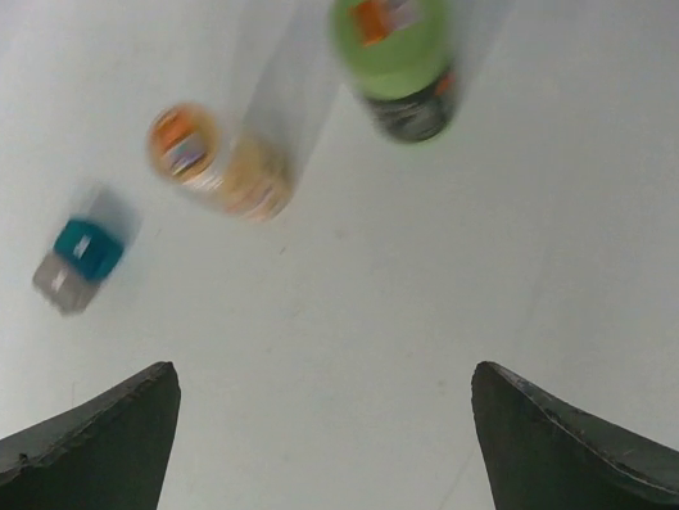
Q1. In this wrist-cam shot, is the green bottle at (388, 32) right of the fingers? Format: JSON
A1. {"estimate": true}

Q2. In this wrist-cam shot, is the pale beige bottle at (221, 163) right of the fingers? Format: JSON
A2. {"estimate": false}

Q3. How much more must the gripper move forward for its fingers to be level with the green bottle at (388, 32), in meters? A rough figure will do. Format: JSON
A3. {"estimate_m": 0.15}

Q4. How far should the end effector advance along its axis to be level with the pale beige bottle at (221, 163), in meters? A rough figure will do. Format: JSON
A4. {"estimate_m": 0.14}

